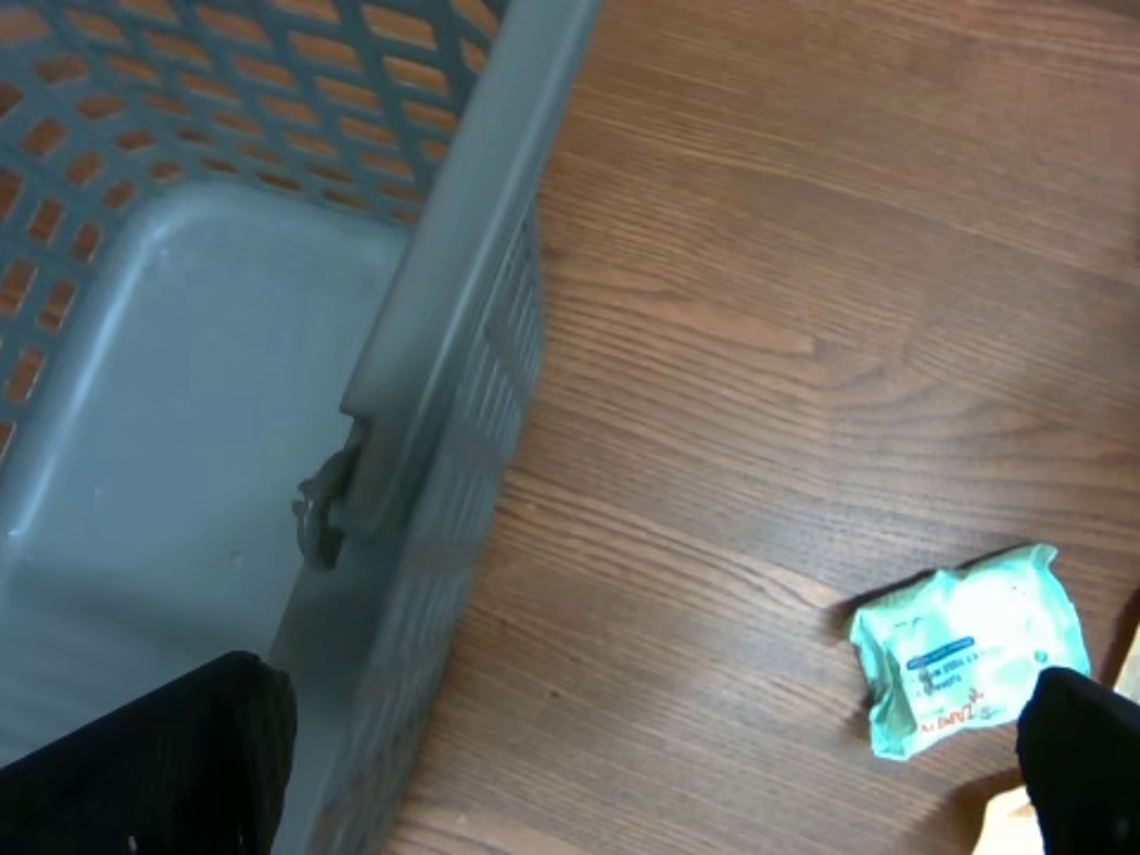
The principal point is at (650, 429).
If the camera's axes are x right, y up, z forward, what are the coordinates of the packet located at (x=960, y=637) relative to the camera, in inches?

5.9, -3.9, 14.4

